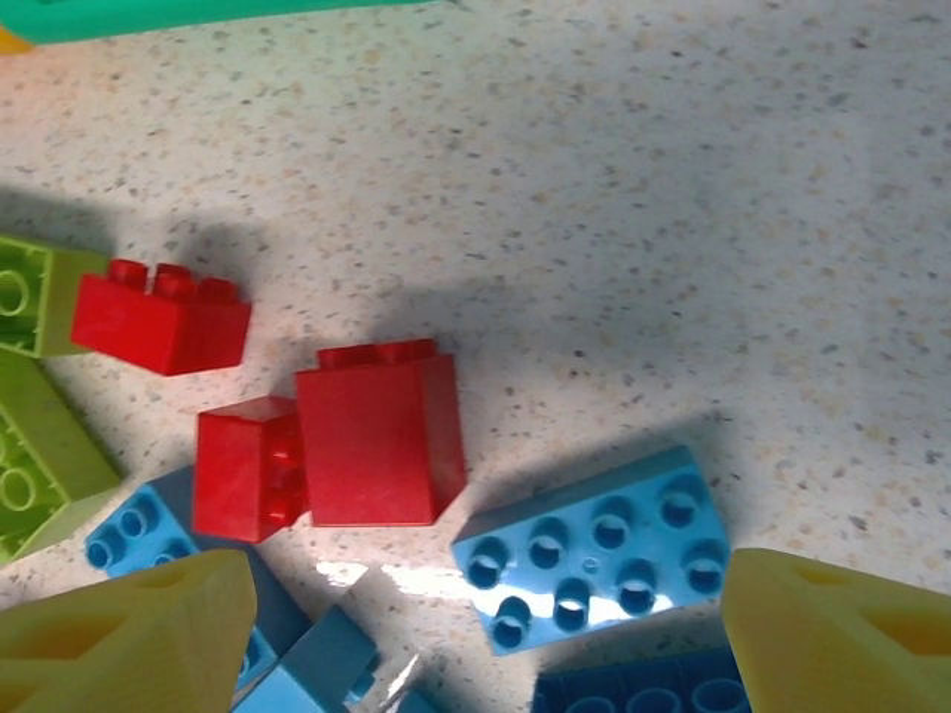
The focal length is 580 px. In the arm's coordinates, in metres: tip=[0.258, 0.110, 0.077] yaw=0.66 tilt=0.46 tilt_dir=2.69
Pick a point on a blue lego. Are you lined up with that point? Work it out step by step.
Blue lego: pixel (595, 550)
Going straight down, the gripper lands at: (538, 475)
Offset right in the picture ≈ 0.015 m
Offset up in the picture ≈ -0.013 m
Picture right, in the arm's axes = (cos(yaw), sin(yaw)) = (cos(0.66), sin(0.66)) = (0.790, 0.613)
Picture up, in the arm's axes = (-sin(yaw), cos(yaw)) = (-0.613, 0.790)
Move = offset right × picture right + offset up × picture up = 0.015 × (0.790, 0.613) + (-0.013) × (-0.613, 0.790) = (0.020, -0.001) m
New position = tip + move = (0.258, 0.110) + (0.020, -0.001) = (0.278, 0.109) m
Distance to move = √(0.020² + (-0.001)²) = 0.02002 m
Lined up (within 0.02 m)? 0.02002 ≥ 0.02, so no
